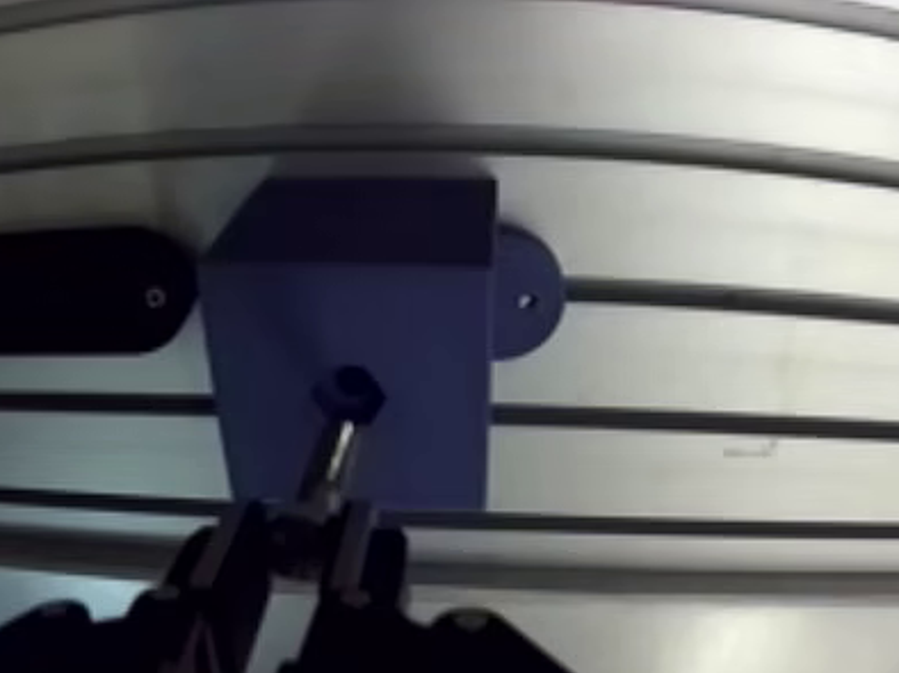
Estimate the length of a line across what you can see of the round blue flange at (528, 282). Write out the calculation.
Physical span ≈ 3.9 cm
Endpoints: (528, 233), (528, 352)
Span in pixels = 352 - 233 = 119 px
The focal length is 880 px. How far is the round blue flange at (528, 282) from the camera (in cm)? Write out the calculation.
Distance = focal length * physical span / span in pixels = 880 * 3.9 / 119 = 28.8 cm
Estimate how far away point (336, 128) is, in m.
0.26
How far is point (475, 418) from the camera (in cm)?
23.0
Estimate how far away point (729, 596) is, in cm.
34.9
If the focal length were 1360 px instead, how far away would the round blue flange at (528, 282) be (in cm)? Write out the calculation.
Distance = focal length * physical span / span in pixels = 1360 * 3.9 / 119 = 44.6 cm
